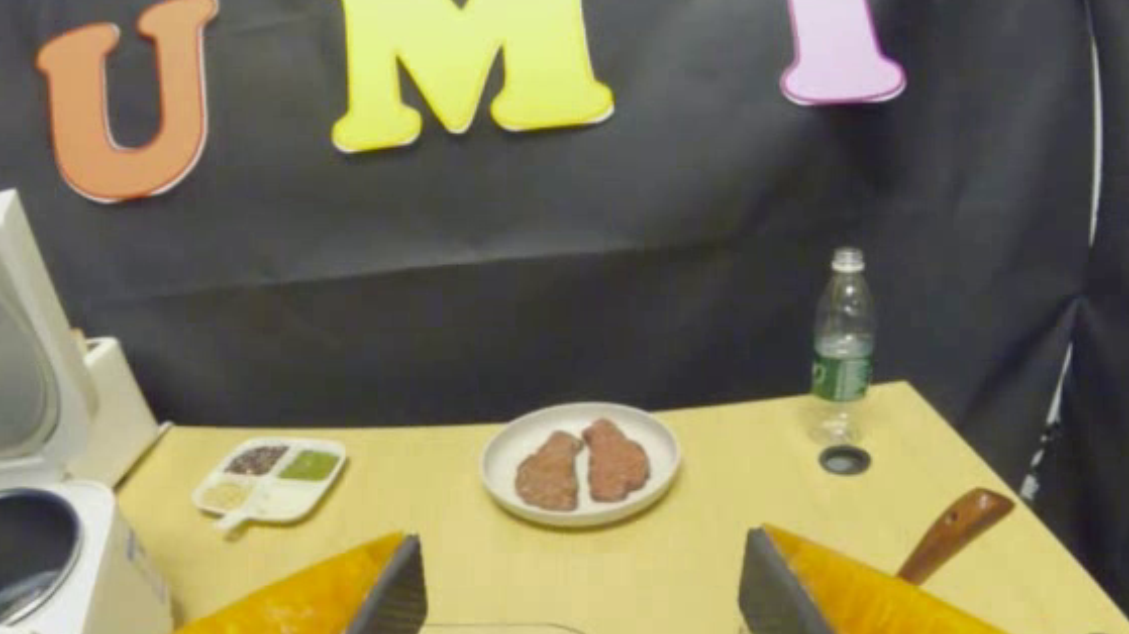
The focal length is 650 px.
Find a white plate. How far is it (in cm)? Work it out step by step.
Location: (566, 416)
Opposite edges: (481, 465), (679, 465)
Size in the image = 679 − 481 = 198 px
Physical size ≈ 20.6 cm
Distance = focal length × physical size / size in the image = 650 × 20.6 / 198 = 67.6 cm
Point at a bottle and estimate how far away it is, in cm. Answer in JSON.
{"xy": [845, 315], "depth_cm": 61.3}
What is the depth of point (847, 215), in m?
0.818
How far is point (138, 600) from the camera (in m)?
0.340
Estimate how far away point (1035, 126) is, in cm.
78.0
